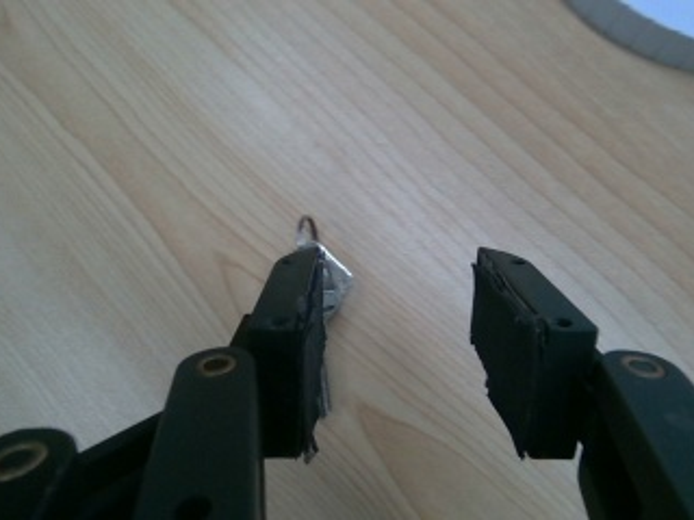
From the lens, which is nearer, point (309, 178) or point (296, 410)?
point (296, 410)

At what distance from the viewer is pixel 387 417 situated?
6.27 inches

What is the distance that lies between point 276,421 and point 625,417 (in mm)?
51

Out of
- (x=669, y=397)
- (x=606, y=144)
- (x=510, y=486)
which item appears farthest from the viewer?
(x=606, y=144)

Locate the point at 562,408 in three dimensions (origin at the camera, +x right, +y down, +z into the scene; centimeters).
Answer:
(3.4, 2.3, 7.3)

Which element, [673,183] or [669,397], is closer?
[669,397]

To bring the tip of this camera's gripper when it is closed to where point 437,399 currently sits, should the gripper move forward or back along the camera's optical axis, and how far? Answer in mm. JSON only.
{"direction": "forward", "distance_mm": 47}

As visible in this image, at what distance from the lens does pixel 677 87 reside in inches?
6.99

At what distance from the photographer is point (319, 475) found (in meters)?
0.157

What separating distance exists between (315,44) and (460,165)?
0.077m

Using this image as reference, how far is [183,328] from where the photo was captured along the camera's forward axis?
0.556ft

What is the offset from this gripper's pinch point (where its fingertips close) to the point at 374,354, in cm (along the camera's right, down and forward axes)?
(-0.2, 2.6, 5.2)

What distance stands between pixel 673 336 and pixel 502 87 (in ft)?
0.361

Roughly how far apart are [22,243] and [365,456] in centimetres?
14.9

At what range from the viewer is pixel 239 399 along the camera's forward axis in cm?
6.3

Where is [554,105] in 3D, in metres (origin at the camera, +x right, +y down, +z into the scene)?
(0.080, -0.060, 0.179)

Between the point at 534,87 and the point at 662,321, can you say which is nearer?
the point at 662,321

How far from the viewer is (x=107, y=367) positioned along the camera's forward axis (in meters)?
0.168

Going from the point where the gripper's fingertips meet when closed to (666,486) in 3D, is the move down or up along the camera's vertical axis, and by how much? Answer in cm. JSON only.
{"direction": "down", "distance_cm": 1.8}

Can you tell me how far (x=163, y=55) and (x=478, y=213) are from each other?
14.2cm

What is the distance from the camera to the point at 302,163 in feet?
0.591

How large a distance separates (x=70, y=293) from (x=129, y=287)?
0.86 inches

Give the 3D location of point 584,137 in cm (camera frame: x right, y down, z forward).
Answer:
(9.0, -4.6, 17.6)

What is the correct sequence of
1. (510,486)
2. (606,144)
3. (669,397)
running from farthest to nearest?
(606,144) > (510,486) > (669,397)

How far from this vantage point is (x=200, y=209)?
0.179 m

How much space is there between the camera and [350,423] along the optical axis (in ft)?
0.523

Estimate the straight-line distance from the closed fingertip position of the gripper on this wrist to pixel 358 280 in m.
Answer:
0.058
